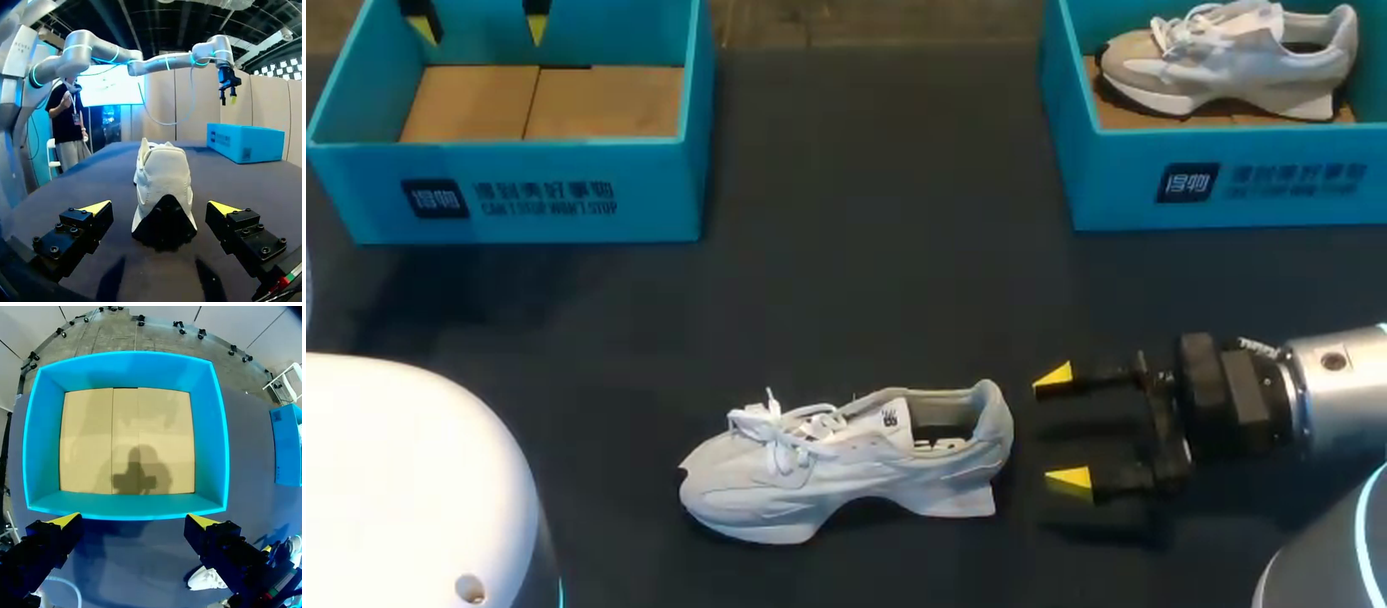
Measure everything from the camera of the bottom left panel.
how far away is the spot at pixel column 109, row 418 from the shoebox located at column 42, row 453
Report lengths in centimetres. 18.4 centimetres
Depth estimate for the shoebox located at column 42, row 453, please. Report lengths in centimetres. 23.7 centimetres
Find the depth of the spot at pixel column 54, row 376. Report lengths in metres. 0.230 metres
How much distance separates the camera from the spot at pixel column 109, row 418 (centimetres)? 33.2 centimetres
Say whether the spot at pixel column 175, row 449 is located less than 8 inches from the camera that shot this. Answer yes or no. No
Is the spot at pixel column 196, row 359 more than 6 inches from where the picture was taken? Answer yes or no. Yes
